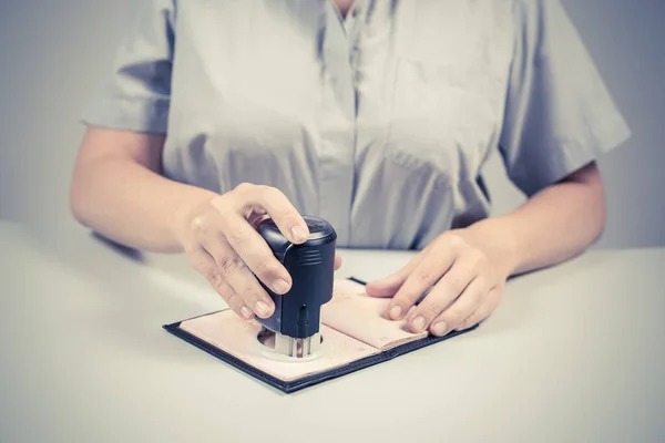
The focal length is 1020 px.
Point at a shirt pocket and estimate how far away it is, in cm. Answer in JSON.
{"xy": [441, 117], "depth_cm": 92.1}
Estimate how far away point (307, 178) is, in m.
0.937
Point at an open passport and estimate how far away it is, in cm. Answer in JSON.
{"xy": [339, 344], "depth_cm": 69.8}
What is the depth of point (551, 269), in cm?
90.6
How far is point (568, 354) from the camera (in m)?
0.716
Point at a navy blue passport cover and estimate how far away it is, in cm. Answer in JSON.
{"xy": [314, 377], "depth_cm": 64.8}
